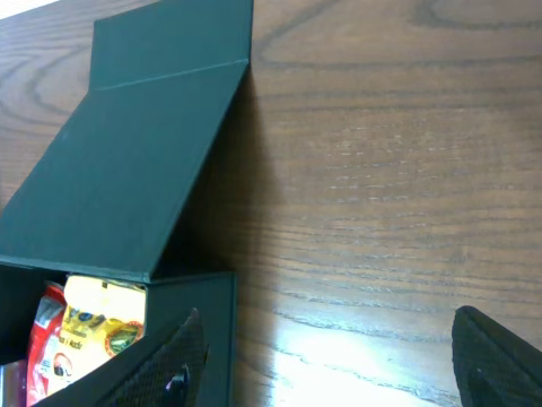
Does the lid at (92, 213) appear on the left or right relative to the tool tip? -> Looks like left.
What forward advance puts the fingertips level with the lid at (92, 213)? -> 15.8 centimetres ahead.
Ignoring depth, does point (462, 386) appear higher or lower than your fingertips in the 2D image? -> Point (462, 386) is lower in the 2D image.
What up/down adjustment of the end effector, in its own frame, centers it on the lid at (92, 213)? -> Move 4.3 centimetres down.
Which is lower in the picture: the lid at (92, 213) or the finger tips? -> In the picture, the finger tips appear lower than the lid at (92, 213).
